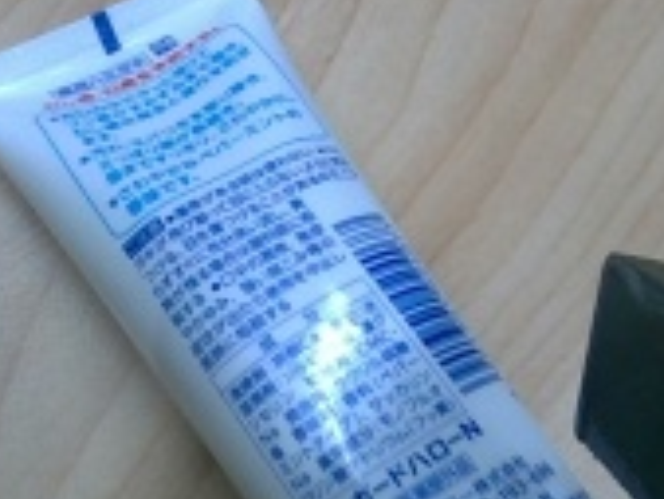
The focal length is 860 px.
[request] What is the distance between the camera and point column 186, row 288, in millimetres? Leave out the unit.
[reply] 121
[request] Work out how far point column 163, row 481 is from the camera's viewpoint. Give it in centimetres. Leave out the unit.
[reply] 13.5
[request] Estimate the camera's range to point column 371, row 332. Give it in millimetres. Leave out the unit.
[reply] 115
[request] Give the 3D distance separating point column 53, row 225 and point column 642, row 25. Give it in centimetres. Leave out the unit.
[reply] 12.7
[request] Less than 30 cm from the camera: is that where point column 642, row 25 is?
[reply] Yes
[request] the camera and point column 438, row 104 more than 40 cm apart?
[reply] No
